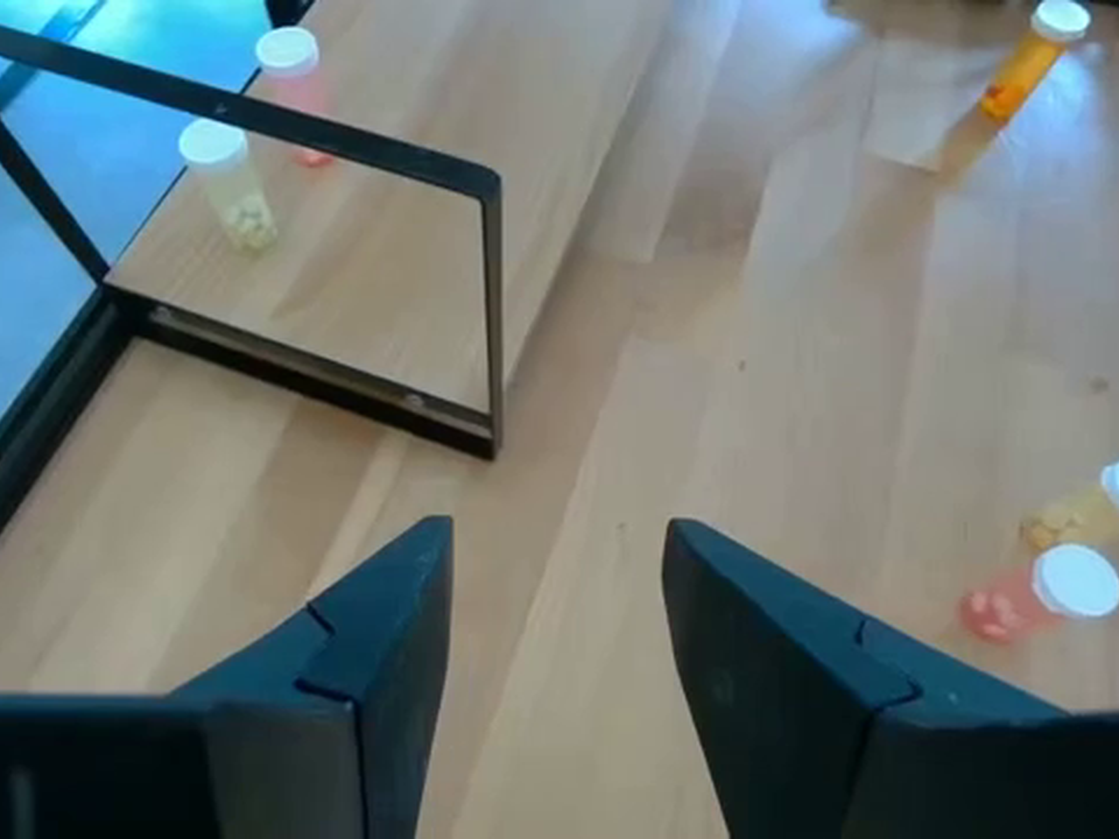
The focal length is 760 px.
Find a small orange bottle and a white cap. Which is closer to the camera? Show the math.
Small orange bottle: pixel (1038, 43), depth ≈ 42.0 cm
White cap: pixel (1075, 579), depth ≈ 28.0 cm
Comparison: 28.0 < 42.0
Closer: white cap
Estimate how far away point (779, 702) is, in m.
0.072
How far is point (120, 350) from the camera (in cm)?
38.5
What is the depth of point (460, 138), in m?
0.393
